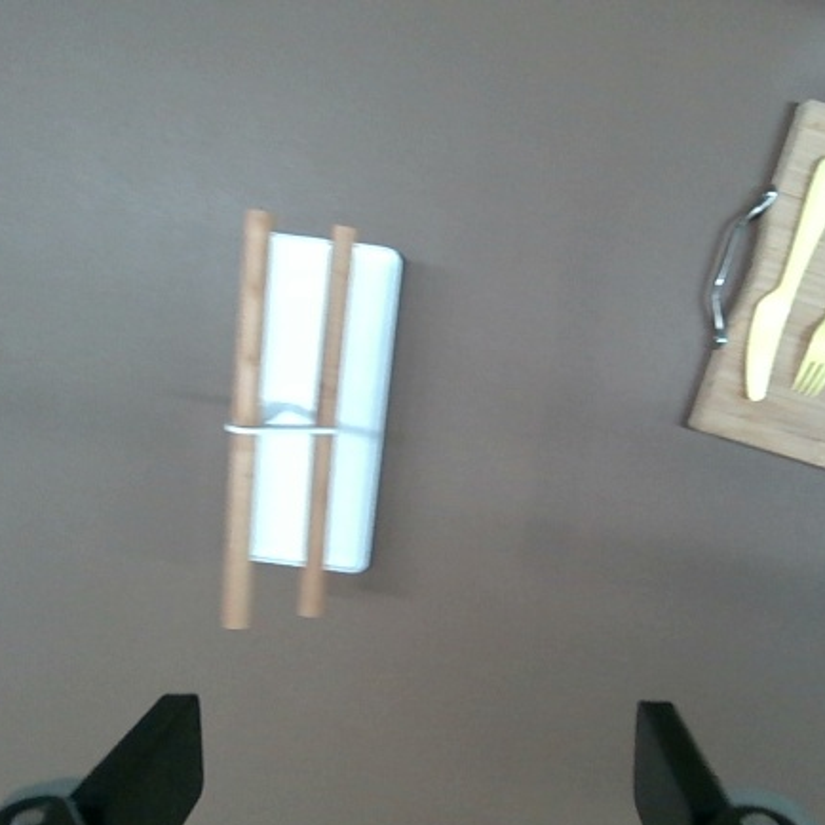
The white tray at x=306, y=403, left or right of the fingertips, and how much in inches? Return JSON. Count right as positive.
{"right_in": -3.7}
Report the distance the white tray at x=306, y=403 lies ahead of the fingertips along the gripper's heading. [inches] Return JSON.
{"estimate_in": 13.0}
